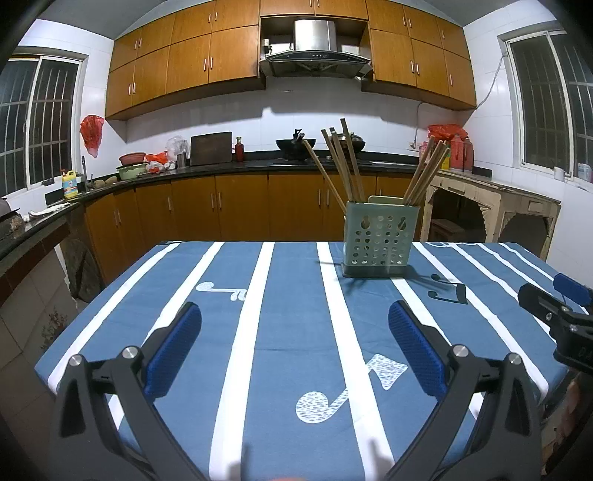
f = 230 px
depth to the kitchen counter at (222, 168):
153.9 centimetres.
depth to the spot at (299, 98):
179.2 centimetres.
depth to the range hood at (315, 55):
127.5 centimetres.
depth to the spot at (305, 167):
148.8 centimetres.
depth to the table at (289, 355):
25.1 centimetres.
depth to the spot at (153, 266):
44.1 centimetres.
